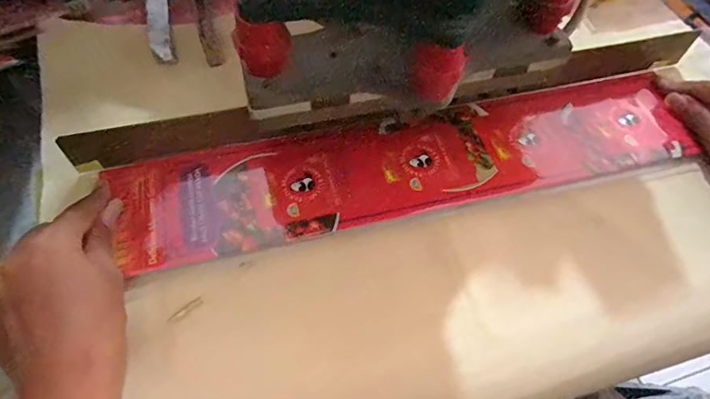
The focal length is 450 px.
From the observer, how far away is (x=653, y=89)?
1.472ft

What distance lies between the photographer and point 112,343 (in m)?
0.290

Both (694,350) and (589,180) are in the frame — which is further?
(589,180)

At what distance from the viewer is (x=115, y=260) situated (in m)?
0.331

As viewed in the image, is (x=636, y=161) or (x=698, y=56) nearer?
(x=636, y=161)

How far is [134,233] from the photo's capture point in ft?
1.159

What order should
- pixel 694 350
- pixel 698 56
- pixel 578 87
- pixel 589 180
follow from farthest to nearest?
pixel 698 56, pixel 578 87, pixel 589 180, pixel 694 350

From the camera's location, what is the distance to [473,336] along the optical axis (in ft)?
1.099

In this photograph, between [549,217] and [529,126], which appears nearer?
[549,217]

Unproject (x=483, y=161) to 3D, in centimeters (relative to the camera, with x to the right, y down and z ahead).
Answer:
(11.5, -3.4, 40.1)

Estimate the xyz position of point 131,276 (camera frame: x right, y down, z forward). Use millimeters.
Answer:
(-168, 58, 334)

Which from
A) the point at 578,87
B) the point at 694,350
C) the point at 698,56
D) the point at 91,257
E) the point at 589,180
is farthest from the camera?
the point at 698,56

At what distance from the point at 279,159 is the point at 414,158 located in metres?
0.120

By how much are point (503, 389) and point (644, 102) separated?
317 millimetres

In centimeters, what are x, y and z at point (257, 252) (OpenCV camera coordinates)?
(-7.7, 4.2, 35.0)

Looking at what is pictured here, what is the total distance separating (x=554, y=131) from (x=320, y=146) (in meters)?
0.221

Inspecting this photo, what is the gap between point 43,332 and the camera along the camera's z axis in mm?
272

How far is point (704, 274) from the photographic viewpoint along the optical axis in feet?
1.216

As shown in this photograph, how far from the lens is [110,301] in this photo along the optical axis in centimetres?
30.0

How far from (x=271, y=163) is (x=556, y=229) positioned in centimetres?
25.2

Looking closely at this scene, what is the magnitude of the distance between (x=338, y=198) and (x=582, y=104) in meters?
0.259

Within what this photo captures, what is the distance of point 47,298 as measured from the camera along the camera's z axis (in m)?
0.279

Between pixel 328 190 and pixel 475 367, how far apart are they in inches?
7.03
